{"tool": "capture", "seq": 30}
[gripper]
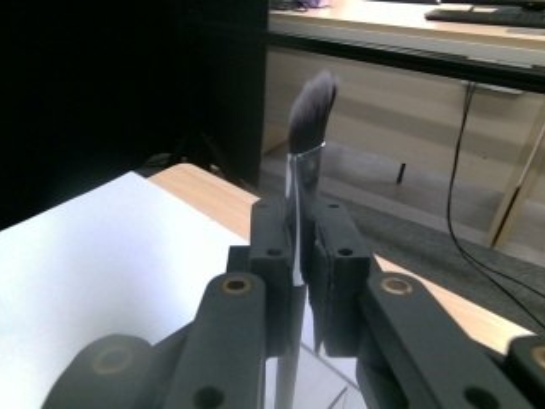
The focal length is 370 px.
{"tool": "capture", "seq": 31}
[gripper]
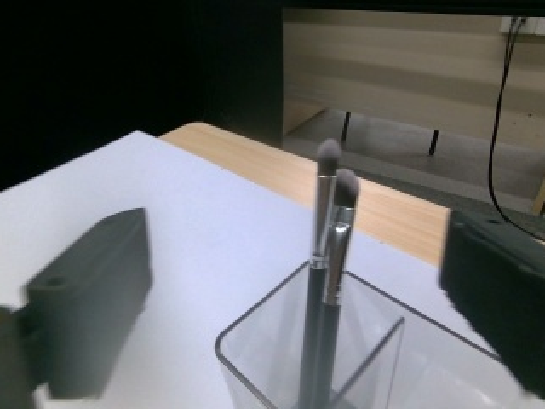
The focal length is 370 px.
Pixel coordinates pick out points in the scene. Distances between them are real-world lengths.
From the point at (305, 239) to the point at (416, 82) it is 119.8 centimetres.
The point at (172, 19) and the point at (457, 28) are 85.8 centimetres apart.
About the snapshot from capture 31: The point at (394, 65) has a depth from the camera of 133.4 centimetres.
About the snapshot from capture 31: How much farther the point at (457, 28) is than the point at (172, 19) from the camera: 22.5 centimetres.
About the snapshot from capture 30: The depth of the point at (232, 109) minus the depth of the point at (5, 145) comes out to 44.8 centimetres.
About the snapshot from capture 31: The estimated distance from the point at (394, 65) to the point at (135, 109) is 92.0 centimetres.
